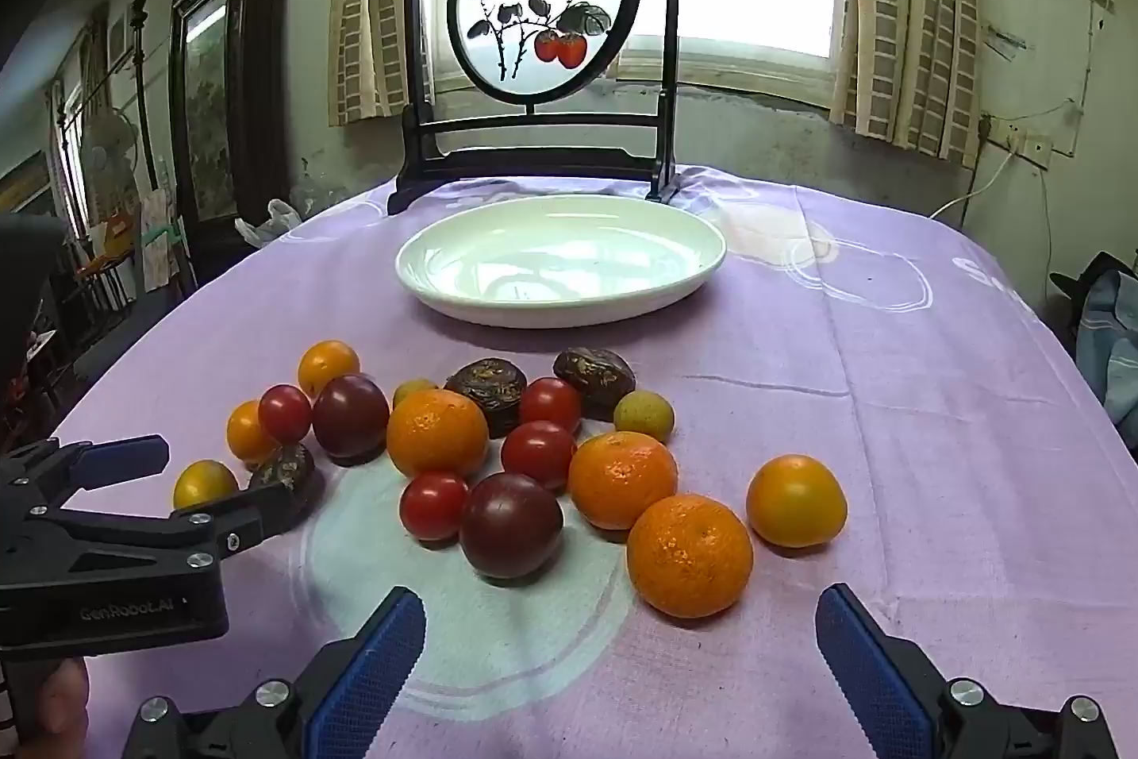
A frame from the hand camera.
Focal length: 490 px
Compute the depth of the mandarin seen at 690,556 in camera coordinates.
Options: 250 mm | 57 mm | 153 mm | 94 mm
153 mm
Tell me how wide the dark plum seen at 511,525 is.
Options: 8 mm | 17 mm | 37 mm
37 mm
What's the distance from my viewpoint to the dark plum seen at 511,525?
Options: 49 mm | 89 mm | 162 mm | 27 mm
162 mm
